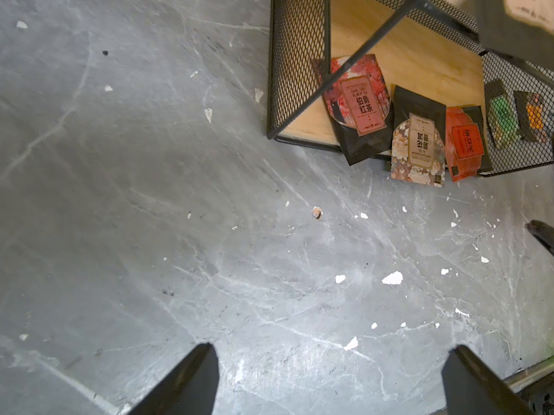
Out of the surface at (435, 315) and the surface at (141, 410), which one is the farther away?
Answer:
the surface at (435, 315)
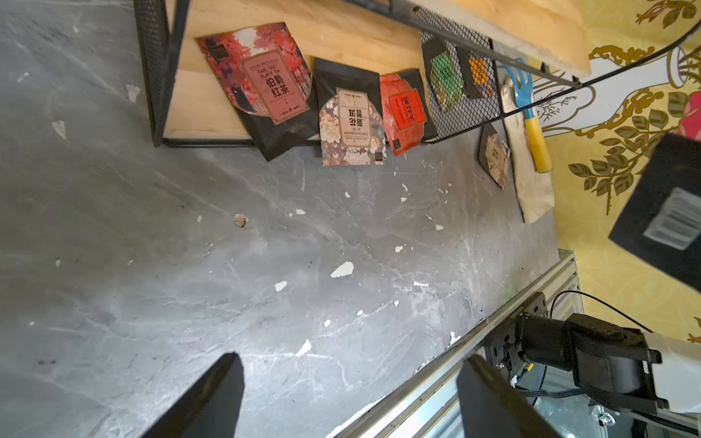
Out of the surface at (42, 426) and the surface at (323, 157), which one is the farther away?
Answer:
the surface at (323, 157)
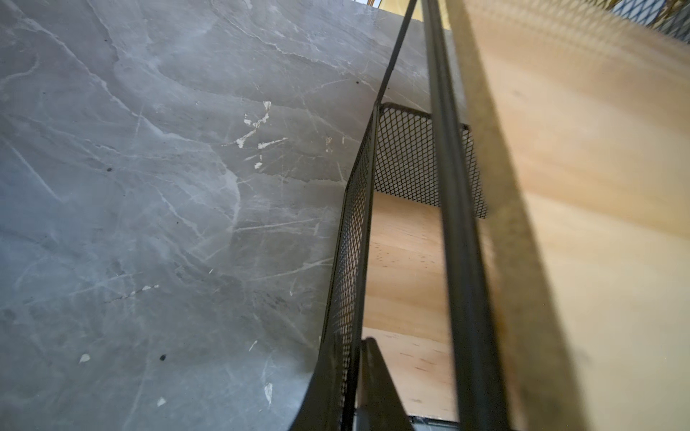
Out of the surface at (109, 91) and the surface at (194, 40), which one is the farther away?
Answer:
the surface at (194, 40)
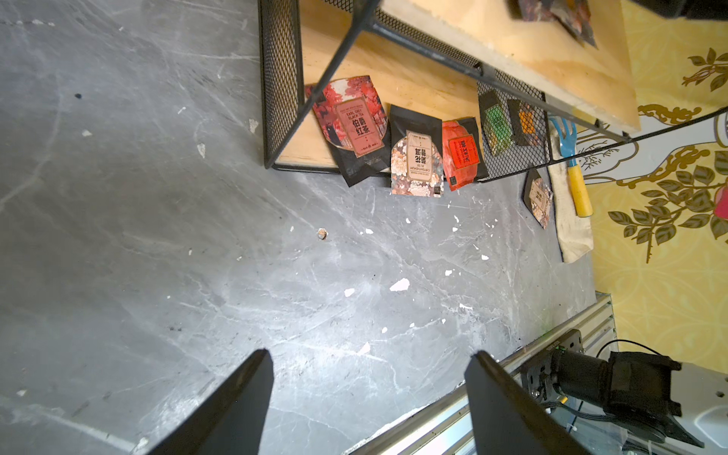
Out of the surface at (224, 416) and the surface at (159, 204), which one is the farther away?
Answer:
the surface at (159, 204)
